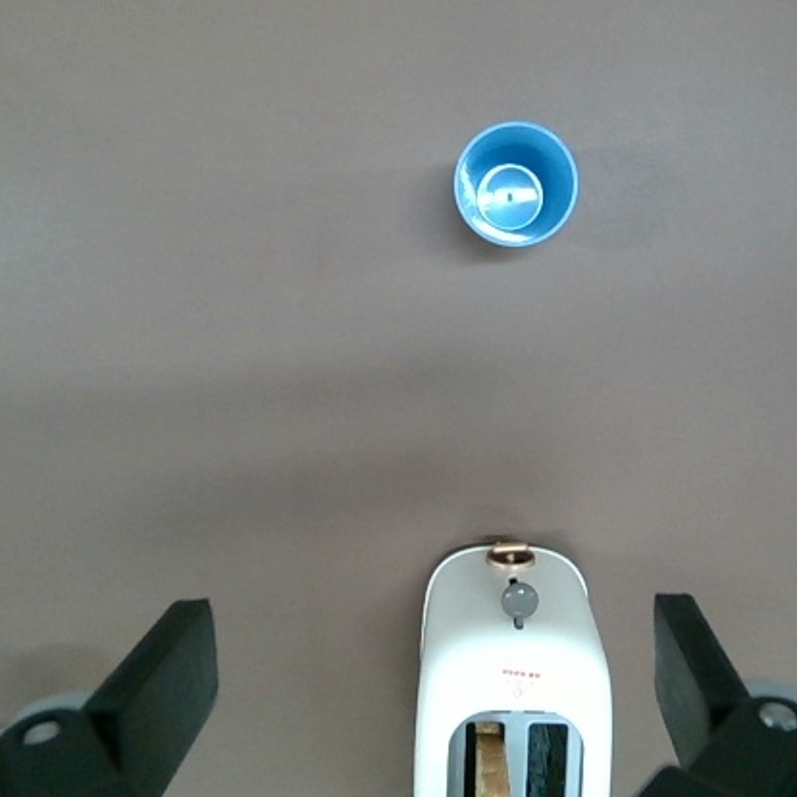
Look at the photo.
**In which direction and by how much should the end effector translate sideways to align with the blue cup? Tell me briefly.**
Probably 38 millimetres to the right.

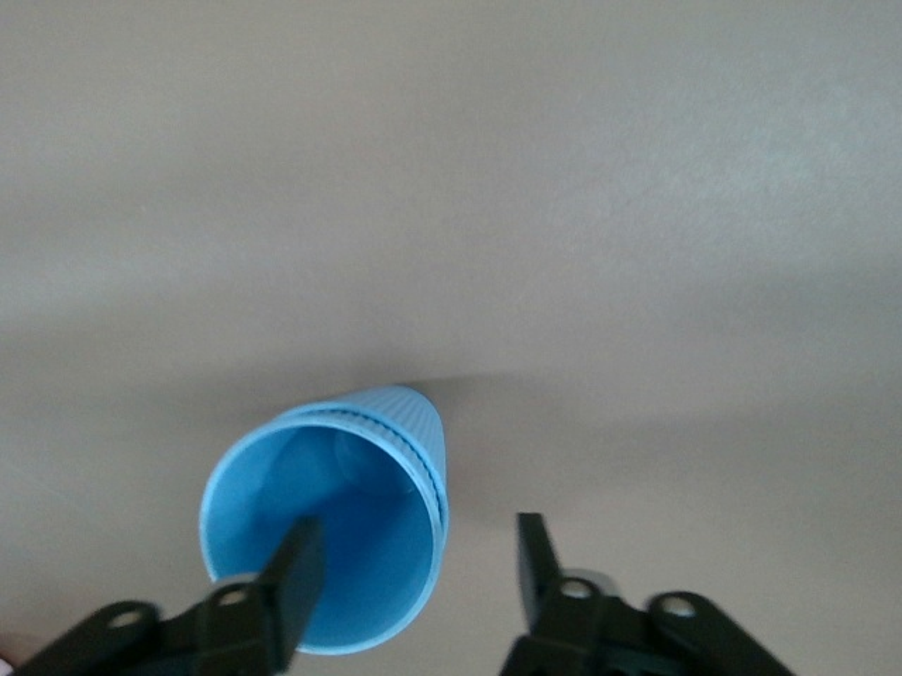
**In which direction and by how much should the end effector translate sideways to align with the blue cup? Tell me briefly.**
Probably 40 millimetres to the left.

